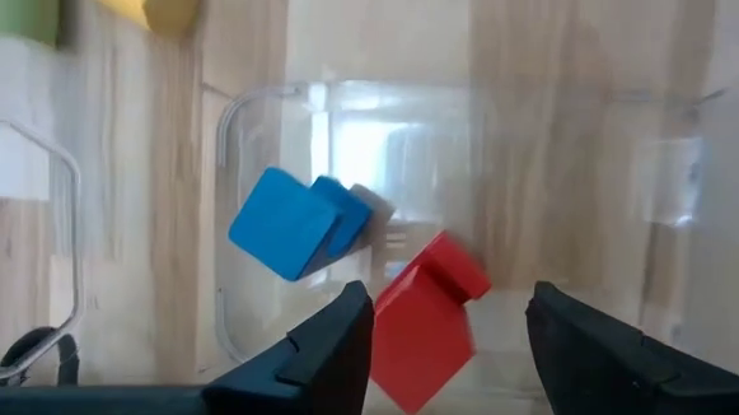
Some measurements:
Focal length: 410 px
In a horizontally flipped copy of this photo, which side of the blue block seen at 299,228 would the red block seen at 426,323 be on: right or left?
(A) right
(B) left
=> B
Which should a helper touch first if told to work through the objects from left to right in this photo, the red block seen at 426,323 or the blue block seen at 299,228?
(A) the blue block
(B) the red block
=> A
